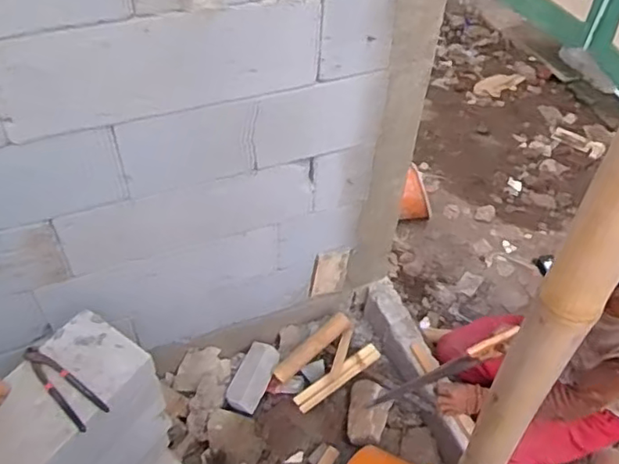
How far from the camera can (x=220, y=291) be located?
1615 millimetres

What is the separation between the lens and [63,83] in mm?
1021

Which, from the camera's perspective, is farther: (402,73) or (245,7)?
(402,73)

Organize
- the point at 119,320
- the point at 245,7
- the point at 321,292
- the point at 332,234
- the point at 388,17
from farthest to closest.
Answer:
the point at 321,292, the point at 332,234, the point at 119,320, the point at 388,17, the point at 245,7

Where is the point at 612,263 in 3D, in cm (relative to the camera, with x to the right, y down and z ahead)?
(26.4, 2.8, 51.9)

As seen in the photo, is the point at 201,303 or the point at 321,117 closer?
the point at 321,117

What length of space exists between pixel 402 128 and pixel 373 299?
2.094 feet

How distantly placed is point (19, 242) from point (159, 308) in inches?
16.29

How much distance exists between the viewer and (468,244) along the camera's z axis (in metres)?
2.448

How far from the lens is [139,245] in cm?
136.3

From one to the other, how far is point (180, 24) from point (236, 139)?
0.292 meters

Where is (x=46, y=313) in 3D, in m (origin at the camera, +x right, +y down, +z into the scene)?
(-0.618, 0.192, 1.399)

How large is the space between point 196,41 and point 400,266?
4.735 feet

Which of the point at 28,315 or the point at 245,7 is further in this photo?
the point at 28,315

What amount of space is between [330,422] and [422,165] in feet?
4.827

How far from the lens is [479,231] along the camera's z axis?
2508 mm

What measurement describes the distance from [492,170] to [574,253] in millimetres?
2371

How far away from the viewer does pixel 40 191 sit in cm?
115.8

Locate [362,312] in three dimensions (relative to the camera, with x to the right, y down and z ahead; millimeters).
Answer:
(172, 261, 1940)

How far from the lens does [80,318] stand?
1.251 meters

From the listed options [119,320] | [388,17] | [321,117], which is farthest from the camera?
[119,320]

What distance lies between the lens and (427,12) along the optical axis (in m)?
1.205

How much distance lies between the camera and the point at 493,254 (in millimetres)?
2414
